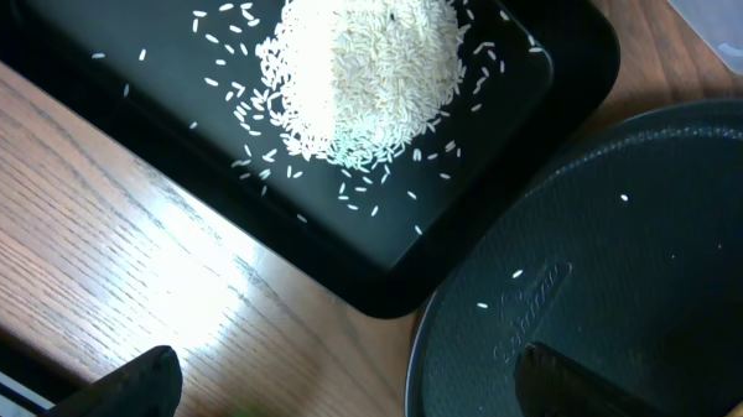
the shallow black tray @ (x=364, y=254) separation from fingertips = 6.1 inches.
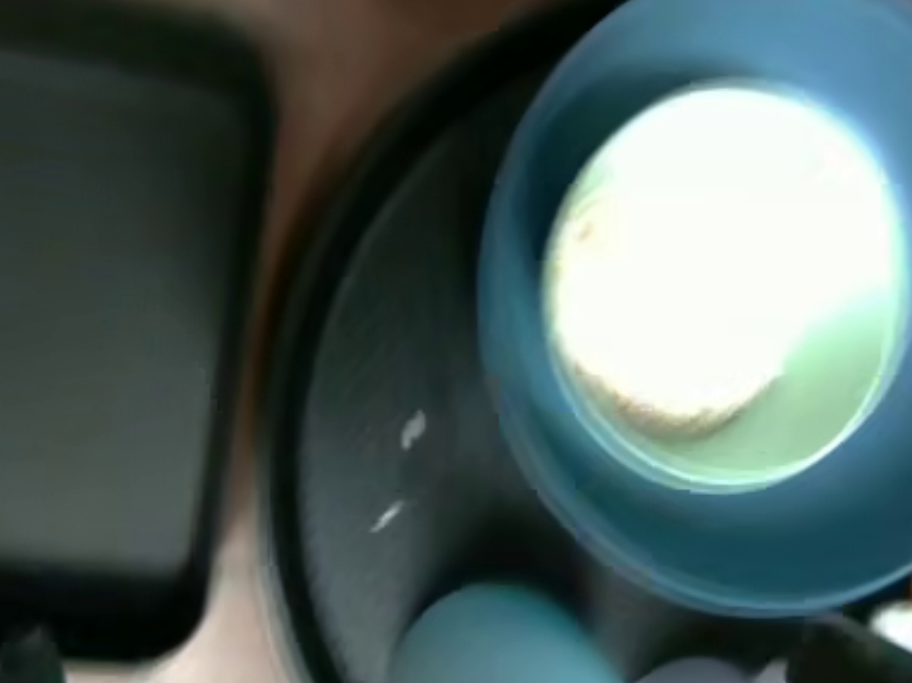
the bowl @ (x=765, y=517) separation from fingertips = 8.5 inches.
